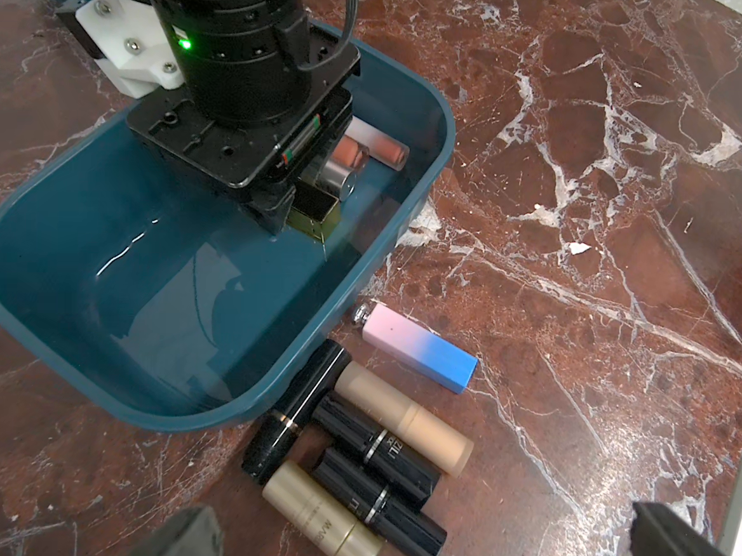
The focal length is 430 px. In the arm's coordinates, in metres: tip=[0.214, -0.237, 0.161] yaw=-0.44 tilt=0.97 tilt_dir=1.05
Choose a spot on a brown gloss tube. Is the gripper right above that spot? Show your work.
Brown gloss tube: pixel (404, 418)
Spot straight below the gripper: (389, 530)
Offset right in the image ≈ 0.007 m
Offset up in the image ≈ 0.051 m
Image right, in the arm's axes = (cos(yaw), sin(yaw)) = (cos(-0.44), sin(-0.44)) = (0.905, -0.426)
Image up, in the arm's axes = (-sin(yaw), cos(yaw)) = (0.426, 0.905)
Move = offset right × image right + offset up × image up = 0.007 × (0.905, -0.426) + 0.051 × (0.426, 0.905) = (0.028, 0.043) m
New position = tip + move = (0.214, -0.237) + (0.028, 0.043) = (0.242, -0.194) m
Distance to move = √(0.028² + 0.043²) = 0.051 m
Lined up (within 0.02 m)? 0.051 ≥ 0.02, so no
